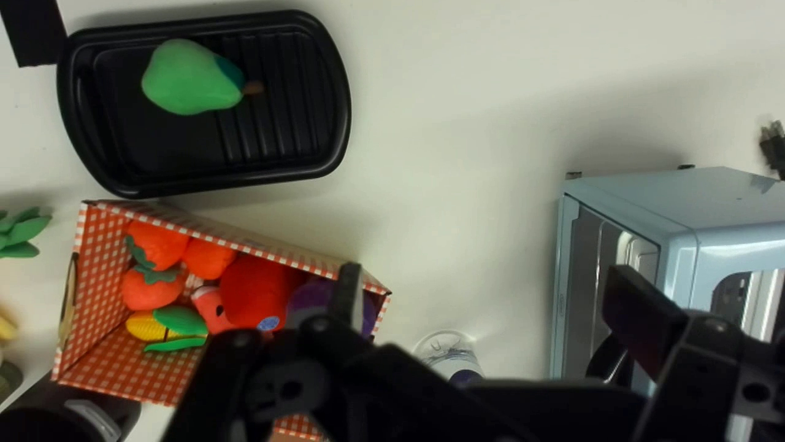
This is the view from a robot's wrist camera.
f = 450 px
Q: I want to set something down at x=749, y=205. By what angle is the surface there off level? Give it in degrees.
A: 90 degrees
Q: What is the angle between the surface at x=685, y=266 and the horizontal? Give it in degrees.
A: 8 degrees
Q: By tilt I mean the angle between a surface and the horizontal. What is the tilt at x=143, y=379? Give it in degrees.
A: 79 degrees
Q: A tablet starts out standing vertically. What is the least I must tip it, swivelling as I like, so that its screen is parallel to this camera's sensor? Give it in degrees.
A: 71 degrees
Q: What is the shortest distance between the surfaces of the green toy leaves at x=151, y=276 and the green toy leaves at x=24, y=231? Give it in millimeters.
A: 90mm
